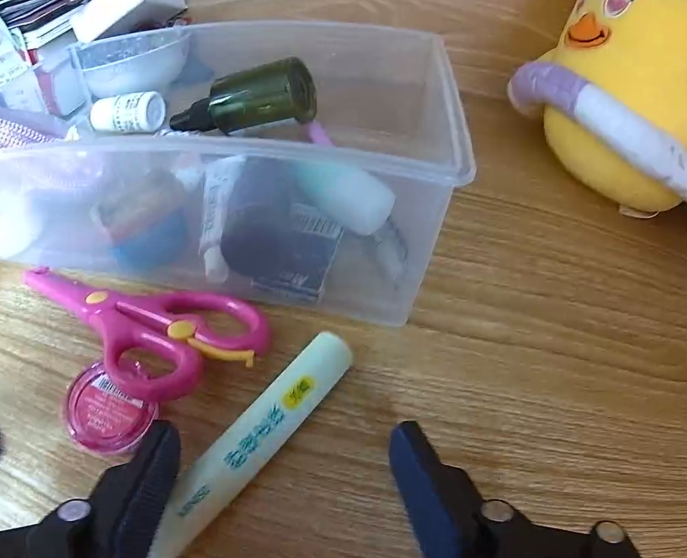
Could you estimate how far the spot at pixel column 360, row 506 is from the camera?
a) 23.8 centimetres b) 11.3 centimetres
b

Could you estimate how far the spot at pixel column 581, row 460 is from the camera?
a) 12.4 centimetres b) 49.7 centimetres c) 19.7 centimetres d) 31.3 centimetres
a

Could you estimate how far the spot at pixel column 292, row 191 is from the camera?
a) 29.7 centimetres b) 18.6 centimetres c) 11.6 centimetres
c

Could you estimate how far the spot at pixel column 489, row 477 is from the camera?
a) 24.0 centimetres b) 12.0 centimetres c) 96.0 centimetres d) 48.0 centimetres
b

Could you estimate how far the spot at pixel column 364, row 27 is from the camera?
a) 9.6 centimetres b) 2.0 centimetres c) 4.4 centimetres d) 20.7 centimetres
d

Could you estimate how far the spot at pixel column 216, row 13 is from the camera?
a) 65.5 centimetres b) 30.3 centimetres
b

